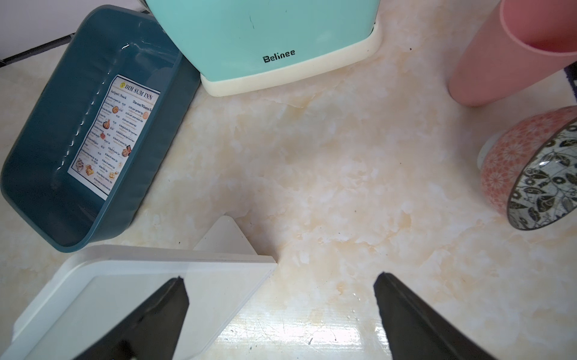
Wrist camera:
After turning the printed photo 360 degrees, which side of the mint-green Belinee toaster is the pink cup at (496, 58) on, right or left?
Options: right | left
right
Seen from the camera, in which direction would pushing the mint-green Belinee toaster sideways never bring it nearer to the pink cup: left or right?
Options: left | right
left
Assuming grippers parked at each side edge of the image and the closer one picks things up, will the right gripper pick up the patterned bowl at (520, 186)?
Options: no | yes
yes
